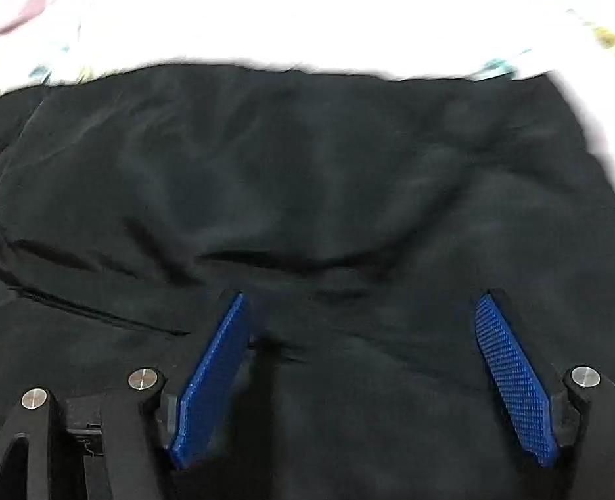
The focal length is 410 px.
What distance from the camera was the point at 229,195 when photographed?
0.141 m

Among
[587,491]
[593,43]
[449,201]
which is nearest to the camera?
[587,491]

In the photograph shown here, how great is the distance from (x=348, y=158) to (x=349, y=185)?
1.1 centimetres

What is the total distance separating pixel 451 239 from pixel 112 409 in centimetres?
10.9

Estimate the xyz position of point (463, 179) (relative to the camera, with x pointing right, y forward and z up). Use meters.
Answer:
(0.054, 0.132, 0.024)

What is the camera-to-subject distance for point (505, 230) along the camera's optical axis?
0.401ft

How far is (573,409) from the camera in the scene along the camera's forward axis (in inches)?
2.45

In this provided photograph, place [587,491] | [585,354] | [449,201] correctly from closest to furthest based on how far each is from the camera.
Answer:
1. [587,491]
2. [585,354]
3. [449,201]

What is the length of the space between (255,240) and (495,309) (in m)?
0.078

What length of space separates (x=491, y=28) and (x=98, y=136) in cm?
31.1

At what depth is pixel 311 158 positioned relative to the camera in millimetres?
143

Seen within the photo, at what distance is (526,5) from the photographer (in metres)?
0.274

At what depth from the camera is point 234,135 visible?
15.0 cm

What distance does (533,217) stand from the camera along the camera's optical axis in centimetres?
12.1

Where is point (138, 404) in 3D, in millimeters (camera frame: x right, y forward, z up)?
(-33, 71, -31)

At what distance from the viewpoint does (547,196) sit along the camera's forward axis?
122mm

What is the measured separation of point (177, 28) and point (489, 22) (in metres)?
0.315

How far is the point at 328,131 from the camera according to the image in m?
0.146

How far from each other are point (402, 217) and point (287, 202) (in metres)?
0.039

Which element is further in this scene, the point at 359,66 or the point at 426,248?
the point at 359,66

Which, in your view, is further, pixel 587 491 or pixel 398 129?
pixel 398 129

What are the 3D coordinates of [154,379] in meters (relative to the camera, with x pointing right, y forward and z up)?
(-0.032, 0.077, -0.027)

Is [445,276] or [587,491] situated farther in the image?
[445,276]
